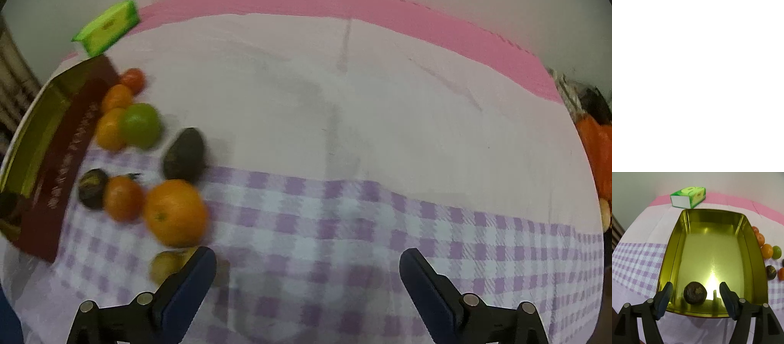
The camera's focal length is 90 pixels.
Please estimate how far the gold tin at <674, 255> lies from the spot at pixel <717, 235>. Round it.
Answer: 0.12 m.
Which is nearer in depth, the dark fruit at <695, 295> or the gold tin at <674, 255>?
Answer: The dark fruit.
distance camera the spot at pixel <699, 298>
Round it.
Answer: 0.13 m.
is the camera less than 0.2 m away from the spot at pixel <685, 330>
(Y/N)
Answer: Y.
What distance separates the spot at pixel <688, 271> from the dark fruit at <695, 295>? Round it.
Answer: 0.06 m.
